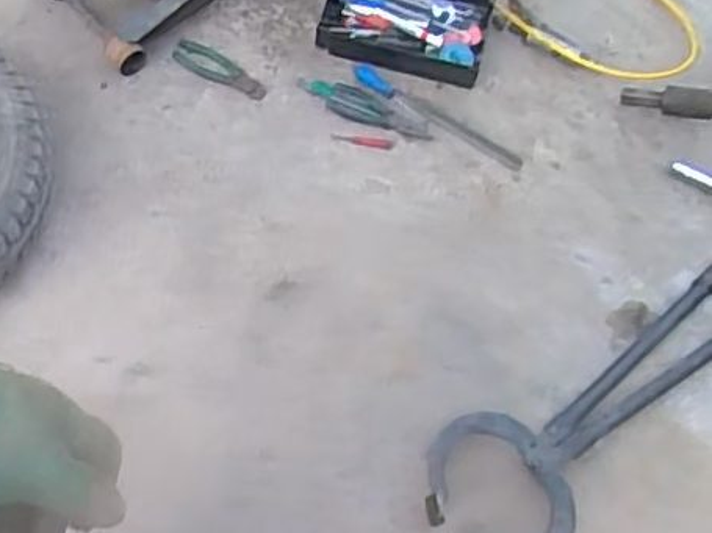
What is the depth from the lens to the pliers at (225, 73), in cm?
160.5
